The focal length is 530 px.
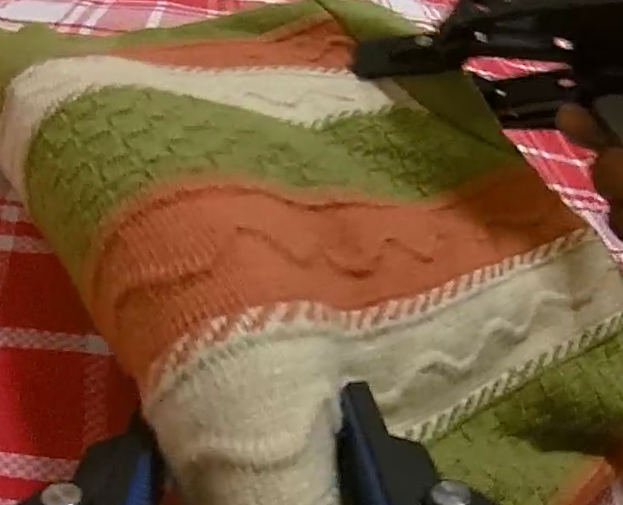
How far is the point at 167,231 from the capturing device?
0.12m

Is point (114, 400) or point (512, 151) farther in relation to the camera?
point (512, 151)

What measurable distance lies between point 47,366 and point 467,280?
0.425 feet

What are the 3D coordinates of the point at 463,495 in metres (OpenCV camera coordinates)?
(0.026, 0.040, 0.078)

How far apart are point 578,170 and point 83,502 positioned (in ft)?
1.24

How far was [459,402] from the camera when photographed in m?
0.15

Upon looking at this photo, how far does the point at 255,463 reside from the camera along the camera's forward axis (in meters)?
0.09

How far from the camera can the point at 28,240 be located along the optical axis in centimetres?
16.4

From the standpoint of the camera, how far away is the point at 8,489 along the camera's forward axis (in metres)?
0.11

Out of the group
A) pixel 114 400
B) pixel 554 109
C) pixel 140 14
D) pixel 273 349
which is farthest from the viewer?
pixel 140 14

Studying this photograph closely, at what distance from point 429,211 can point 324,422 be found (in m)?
0.09

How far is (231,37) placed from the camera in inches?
8.92

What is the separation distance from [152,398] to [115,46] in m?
0.16

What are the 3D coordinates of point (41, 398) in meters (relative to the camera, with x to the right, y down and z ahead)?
(-0.076, 0.042, 0.131)

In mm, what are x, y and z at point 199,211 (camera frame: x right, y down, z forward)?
(-26, -10, 121)

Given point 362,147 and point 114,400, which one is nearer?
point 114,400

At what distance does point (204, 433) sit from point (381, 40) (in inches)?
7.93

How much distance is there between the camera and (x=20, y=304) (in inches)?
5.79

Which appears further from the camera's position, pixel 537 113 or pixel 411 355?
pixel 537 113

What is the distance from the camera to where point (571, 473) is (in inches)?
5.84

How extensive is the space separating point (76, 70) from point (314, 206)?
90 mm

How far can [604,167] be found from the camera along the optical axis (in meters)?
0.18

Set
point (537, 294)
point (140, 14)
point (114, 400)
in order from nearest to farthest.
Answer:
point (114, 400)
point (537, 294)
point (140, 14)
